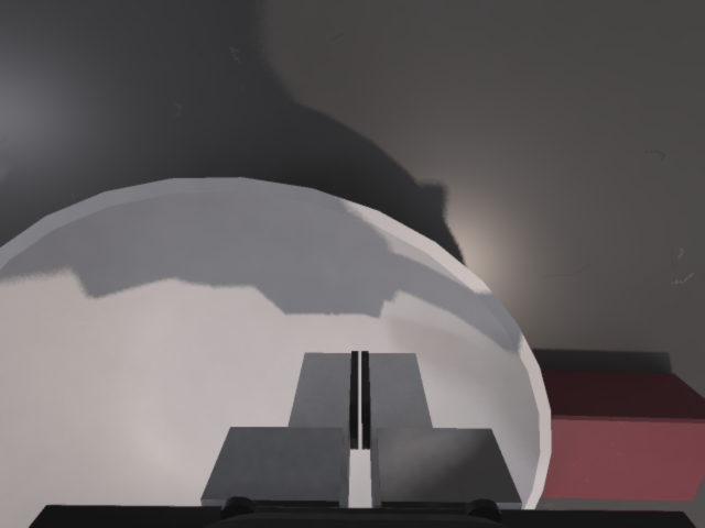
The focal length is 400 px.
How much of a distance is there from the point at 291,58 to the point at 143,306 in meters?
0.09

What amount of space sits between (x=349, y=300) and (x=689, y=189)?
4.32 inches

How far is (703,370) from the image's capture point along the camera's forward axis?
0.15 metres

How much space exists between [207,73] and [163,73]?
0.01 meters

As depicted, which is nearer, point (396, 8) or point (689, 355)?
point (396, 8)

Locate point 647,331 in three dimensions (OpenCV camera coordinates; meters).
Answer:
(0.103, 0.024, 0.142)

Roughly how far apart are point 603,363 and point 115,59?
7.25 inches

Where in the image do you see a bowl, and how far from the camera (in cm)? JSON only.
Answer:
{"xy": [226, 336], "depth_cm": 13.7}

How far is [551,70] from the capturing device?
111 millimetres

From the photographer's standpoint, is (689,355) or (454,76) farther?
(689,355)

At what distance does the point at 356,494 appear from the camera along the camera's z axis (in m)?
0.16

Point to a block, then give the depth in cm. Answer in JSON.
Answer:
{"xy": [624, 436], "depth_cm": 12.7}

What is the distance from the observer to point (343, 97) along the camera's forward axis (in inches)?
4.47

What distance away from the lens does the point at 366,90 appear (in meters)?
0.11

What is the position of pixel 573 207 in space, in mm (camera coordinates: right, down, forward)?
(69, -18, 126)

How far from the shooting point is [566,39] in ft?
0.36

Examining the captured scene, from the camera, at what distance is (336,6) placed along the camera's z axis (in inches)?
4.16

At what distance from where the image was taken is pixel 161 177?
0.399 feet
